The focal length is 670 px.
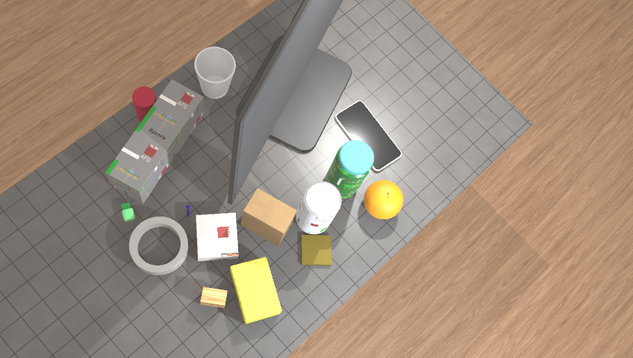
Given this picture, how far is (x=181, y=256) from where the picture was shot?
118.5cm

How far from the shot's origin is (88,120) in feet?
6.435

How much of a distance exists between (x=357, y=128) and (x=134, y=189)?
44.6cm

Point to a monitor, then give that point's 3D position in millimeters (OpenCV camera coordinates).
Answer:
[280,86], at (-56, -143, 1039)

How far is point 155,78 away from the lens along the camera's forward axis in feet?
6.679

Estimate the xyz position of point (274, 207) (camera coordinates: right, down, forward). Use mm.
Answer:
(-73, 50, 1164)

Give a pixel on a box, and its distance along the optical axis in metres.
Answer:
(267,217), 1.157 metres

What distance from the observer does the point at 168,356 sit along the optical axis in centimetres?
115.1

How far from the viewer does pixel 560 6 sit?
2354mm

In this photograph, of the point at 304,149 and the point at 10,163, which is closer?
the point at 304,149

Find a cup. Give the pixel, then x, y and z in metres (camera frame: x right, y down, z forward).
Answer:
(215, 70), at (-0.198, -0.212, 1.318)

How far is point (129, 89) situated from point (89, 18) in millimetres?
272

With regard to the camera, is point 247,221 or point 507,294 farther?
point 507,294

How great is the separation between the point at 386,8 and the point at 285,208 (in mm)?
542

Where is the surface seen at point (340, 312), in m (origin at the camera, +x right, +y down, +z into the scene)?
(0.068, 0.375, 1.889)

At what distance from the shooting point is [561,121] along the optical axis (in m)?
2.201

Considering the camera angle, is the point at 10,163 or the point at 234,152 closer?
the point at 234,152

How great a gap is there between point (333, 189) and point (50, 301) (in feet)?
1.706

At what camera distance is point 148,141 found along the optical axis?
1.192 metres

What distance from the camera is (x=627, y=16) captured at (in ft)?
7.817

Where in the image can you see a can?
(318, 207)
